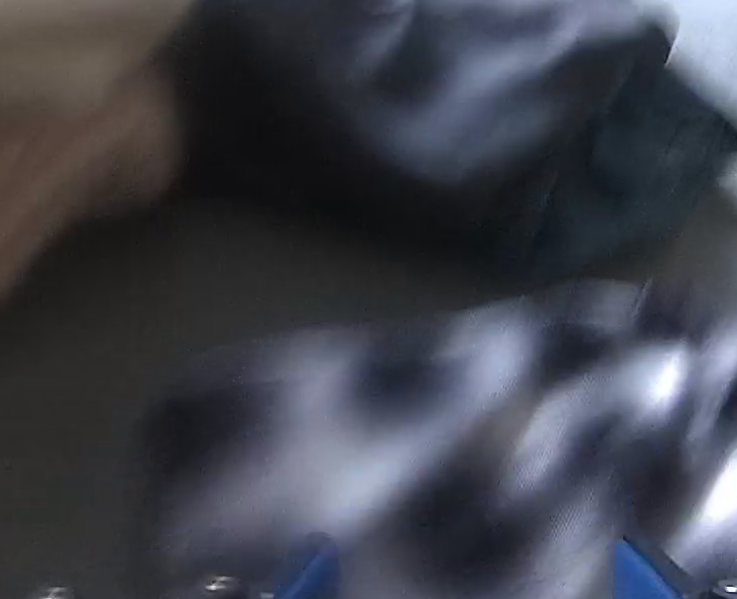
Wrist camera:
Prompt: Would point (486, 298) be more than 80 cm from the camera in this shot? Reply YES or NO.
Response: NO

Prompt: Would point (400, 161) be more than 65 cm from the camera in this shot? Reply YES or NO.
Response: NO

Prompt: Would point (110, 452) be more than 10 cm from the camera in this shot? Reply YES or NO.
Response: YES

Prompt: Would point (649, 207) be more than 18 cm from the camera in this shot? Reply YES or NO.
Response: YES

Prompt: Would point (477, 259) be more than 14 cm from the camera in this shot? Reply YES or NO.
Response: YES

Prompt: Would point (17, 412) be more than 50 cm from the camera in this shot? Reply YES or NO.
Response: NO

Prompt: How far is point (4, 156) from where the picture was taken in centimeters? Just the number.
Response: 25.6

